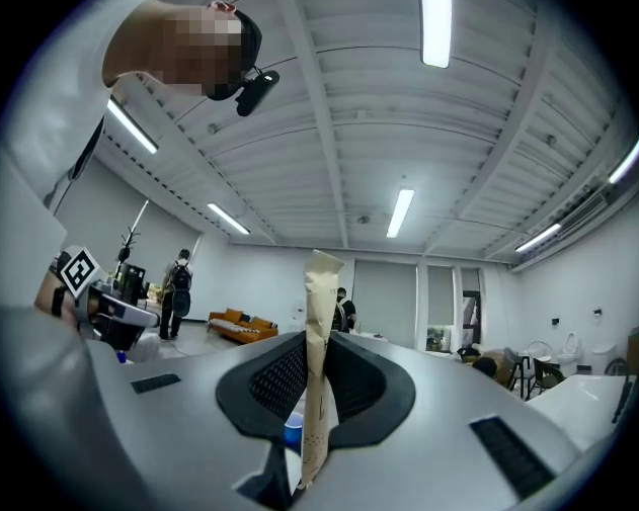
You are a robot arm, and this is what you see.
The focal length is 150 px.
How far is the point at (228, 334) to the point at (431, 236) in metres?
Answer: 4.86
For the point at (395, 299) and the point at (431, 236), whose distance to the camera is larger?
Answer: point at (395, 299)
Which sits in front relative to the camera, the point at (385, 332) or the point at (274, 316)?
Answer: point at (385, 332)
